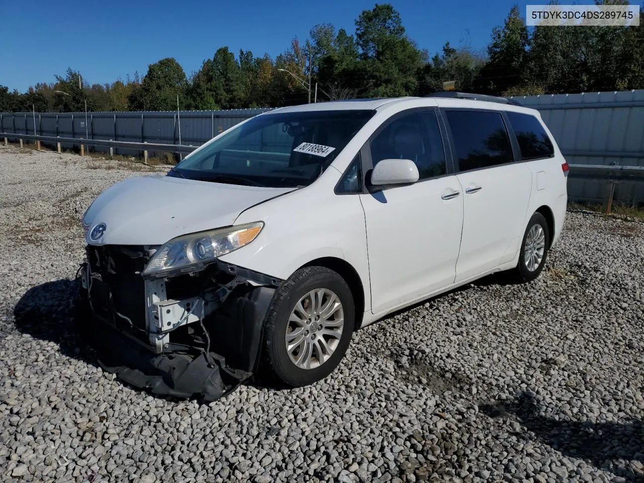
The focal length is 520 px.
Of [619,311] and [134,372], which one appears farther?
[619,311]

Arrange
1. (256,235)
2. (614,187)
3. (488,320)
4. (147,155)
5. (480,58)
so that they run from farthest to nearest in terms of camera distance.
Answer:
1. (480,58)
2. (147,155)
3. (614,187)
4. (488,320)
5. (256,235)

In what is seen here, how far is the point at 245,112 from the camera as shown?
21641mm

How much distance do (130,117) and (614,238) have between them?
26782mm

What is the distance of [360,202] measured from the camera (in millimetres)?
3686

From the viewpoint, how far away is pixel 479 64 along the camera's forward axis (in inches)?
1986

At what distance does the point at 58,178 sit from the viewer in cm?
1479

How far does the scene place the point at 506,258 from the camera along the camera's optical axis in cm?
524

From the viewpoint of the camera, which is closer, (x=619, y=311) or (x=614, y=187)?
(x=619, y=311)

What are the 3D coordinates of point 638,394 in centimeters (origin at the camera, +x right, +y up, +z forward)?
(215, -104, 352)

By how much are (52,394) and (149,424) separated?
0.77 meters

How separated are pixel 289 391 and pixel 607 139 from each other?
11.3 metres

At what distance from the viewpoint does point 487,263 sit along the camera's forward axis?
4.96m

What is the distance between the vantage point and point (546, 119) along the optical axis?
12789mm

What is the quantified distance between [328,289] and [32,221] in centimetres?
763

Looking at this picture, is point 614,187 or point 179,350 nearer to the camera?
point 179,350

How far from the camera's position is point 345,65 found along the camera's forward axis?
5500 cm

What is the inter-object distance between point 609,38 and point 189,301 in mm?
41185

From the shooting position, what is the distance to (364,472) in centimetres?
270

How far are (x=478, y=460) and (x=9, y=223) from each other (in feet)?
28.8

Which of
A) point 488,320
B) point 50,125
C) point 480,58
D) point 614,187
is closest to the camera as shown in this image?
point 488,320

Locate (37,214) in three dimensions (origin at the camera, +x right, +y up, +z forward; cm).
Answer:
(-530, 51, 966)

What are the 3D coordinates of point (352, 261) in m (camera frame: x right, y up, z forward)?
(0.21, -0.14, 3.59)
